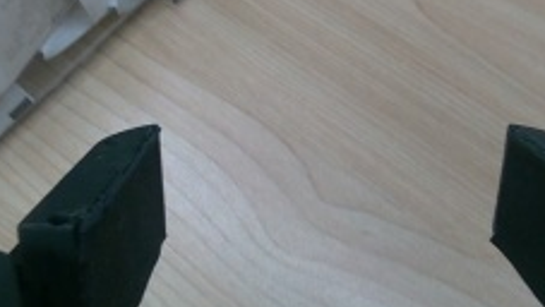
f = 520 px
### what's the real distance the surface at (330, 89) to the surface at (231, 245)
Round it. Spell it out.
three inches

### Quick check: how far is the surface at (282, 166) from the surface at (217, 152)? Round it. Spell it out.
one inch

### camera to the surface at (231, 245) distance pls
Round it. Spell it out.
eight inches

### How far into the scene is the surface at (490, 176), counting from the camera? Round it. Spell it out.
eight inches

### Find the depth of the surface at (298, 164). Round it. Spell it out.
eight inches

